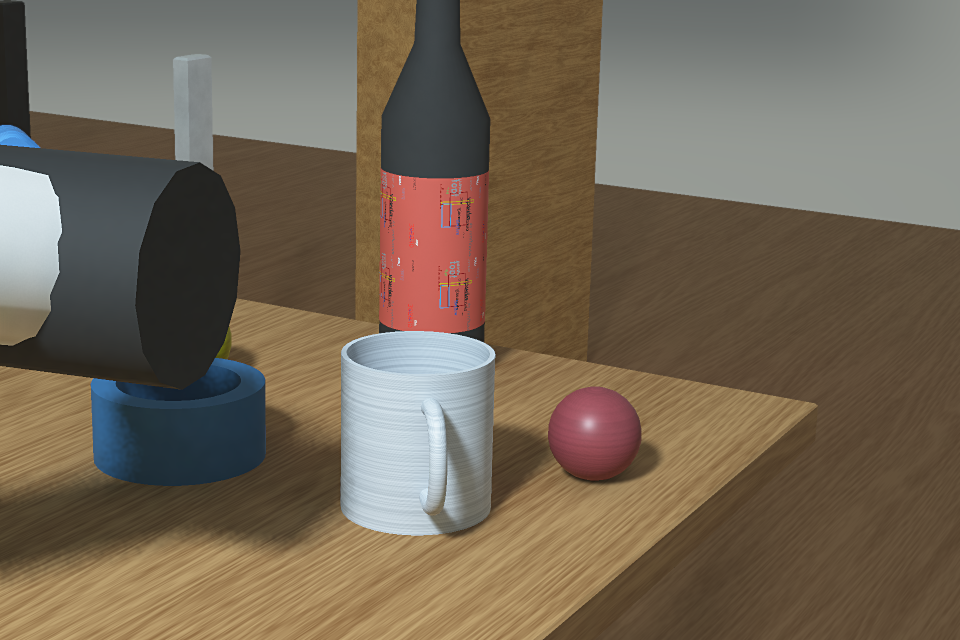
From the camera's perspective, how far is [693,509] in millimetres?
999

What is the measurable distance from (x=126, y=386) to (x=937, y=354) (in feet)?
10.37

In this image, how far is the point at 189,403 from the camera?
3.305 ft

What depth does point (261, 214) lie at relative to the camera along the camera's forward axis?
17.114 ft

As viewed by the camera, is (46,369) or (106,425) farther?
(106,425)

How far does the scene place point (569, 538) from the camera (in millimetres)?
949

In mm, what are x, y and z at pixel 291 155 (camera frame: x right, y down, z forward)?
(-683, -596, 6187)

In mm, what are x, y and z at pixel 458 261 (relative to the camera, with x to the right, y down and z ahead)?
(-15, -41, 1182)

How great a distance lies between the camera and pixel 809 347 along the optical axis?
3981 millimetres

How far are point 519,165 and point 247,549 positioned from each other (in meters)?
2.43

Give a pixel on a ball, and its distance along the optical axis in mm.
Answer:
[594,433], 1005 mm

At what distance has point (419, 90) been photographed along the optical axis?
115.7cm

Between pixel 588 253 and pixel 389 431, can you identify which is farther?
pixel 588 253

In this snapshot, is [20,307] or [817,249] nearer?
[20,307]

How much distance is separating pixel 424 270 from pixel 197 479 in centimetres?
24.7

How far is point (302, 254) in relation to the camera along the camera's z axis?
4733 millimetres

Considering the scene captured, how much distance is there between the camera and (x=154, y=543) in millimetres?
928

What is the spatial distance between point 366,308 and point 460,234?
203.6cm
